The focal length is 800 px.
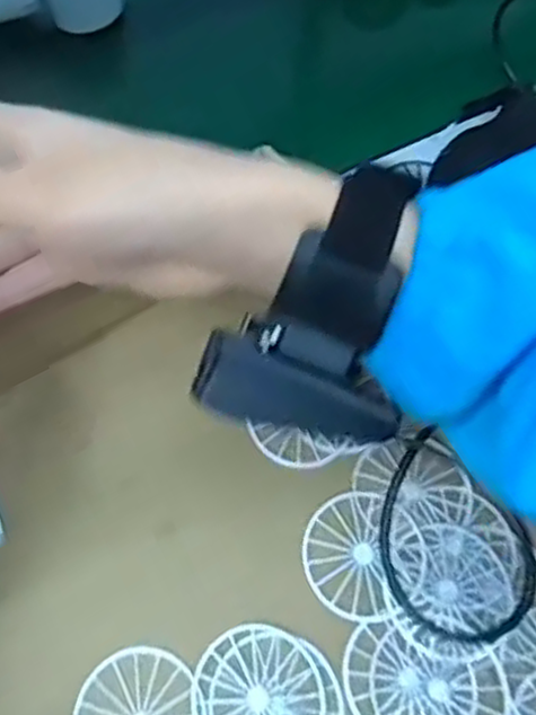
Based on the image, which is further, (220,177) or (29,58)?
(29,58)

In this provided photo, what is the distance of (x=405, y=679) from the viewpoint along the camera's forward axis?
35.0 centimetres

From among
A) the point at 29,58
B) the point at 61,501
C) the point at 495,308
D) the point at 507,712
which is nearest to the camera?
the point at 495,308

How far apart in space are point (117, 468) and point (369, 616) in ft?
0.456

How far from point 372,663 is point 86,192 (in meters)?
0.222

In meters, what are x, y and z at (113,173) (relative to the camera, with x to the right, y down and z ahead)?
(-0.049, -0.059, 0.244)

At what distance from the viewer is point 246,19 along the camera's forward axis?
870mm

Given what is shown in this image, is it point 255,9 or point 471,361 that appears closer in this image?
point 471,361

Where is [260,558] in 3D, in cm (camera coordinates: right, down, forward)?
(-0.6, 9.7, 43.0)

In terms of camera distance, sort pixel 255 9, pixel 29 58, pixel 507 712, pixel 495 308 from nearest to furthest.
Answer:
pixel 495 308 → pixel 507 712 → pixel 29 58 → pixel 255 9

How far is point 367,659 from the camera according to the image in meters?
0.353

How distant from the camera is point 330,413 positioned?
0.296 metres

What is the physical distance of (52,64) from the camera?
612mm

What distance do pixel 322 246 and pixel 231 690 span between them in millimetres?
186

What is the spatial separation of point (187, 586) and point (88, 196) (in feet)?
0.763

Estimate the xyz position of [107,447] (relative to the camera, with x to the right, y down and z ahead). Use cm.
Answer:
(-8.3, 4.3, 41.8)

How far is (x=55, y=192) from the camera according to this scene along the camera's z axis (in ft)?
0.811

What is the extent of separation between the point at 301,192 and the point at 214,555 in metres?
0.228

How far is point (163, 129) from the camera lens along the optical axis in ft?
3.057

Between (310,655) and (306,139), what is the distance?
2.266 ft

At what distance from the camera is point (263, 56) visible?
89.1 centimetres

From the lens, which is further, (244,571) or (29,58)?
(29,58)

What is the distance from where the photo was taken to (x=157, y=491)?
42.3 centimetres
